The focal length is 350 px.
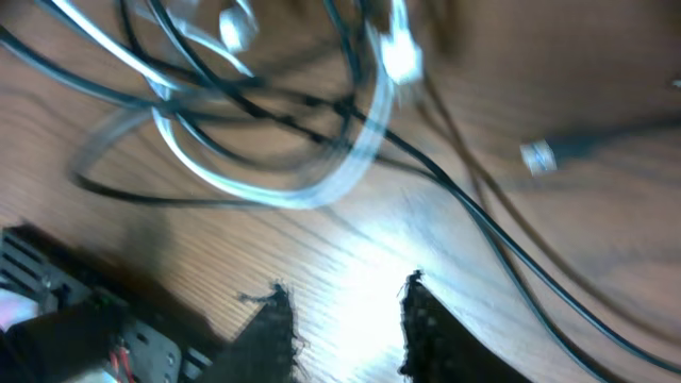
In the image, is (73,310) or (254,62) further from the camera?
(73,310)

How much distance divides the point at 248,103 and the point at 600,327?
0.893ft

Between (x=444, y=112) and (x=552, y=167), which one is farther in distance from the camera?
(x=444, y=112)

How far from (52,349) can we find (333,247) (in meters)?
0.234

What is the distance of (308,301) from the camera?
0.858ft

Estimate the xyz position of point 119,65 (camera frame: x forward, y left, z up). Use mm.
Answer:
(331, 211, 121)

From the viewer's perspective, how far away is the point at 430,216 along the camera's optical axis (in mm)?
222

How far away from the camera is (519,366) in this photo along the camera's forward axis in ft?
0.673

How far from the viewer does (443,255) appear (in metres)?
0.220

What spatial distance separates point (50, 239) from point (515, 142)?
48.3cm

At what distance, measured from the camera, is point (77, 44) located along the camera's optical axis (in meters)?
0.355

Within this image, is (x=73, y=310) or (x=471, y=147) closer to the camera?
(x=471, y=147)

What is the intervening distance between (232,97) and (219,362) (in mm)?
251

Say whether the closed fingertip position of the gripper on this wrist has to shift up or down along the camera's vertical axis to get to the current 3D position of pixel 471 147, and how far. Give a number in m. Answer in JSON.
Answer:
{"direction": "up", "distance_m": 0.061}

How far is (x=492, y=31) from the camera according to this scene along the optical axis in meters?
0.201

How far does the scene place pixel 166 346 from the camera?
11.25 inches

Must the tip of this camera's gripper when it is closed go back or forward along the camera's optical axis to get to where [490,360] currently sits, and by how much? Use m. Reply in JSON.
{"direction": "back", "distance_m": 0.038}

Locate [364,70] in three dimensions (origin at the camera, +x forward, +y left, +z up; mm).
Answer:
(234, -18, 81)

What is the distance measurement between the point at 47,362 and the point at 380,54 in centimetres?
33.4

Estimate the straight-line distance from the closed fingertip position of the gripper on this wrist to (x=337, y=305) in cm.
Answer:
16.5

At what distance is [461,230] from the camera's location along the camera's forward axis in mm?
214

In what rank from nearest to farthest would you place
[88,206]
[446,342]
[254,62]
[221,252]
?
[446,342] → [254,62] → [221,252] → [88,206]

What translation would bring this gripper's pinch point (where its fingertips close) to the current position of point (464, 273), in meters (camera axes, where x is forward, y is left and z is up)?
(0.120, -0.080, -0.018)

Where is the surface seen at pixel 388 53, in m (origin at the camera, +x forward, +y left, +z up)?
(0.227, -0.034, 0.090)

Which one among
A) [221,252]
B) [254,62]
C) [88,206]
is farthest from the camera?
[88,206]

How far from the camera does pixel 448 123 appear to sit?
21.4cm

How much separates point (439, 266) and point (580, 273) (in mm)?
76
